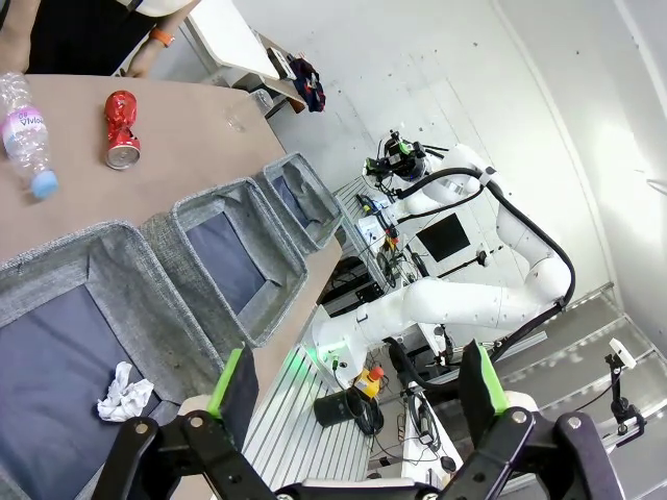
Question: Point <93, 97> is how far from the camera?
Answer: 46.9 centimetres

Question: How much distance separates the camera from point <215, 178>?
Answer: 71.3 centimetres

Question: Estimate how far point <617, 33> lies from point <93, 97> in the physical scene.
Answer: 283.0 centimetres

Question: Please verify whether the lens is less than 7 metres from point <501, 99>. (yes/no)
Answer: yes

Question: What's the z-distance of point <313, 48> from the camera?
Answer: 327.9 centimetres

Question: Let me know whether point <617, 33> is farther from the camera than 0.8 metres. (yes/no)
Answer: yes

